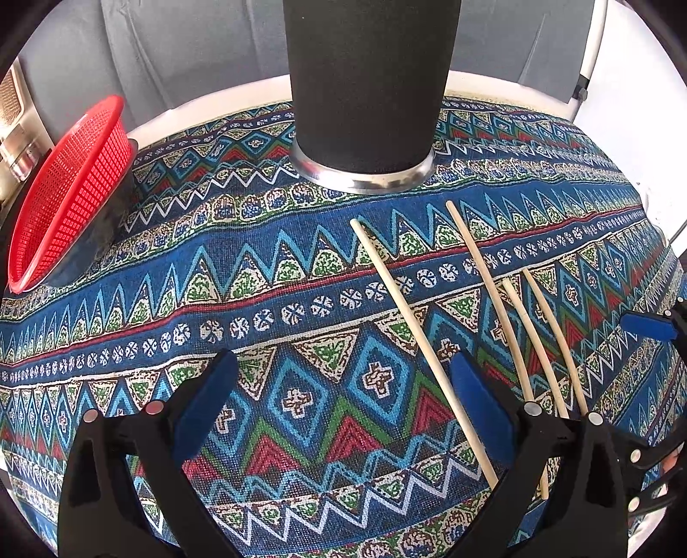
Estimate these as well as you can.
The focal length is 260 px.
Out of the point at <305, 283> and the point at <306, 389>, closest to the camera is the point at <306, 389>.
The point at <318, 278> is at a depth of 0.14 m.
The point at <306, 330> lies at roughly 0.12 m from the camera.
The camera depth at the point at <237, 180> is 0.17 m.
The distance separating the point at <375, 86> and the point at <306, 389> is roughly 0.15 m.
The picture puts the point at <375, 86> at a depth of 0.11 m.
From where the picture was taken, the point at <396, 449> is about 0.10 m away.
As the crow flies, the point at <237, 180> to the point at <306, 330> is 0.12 m.
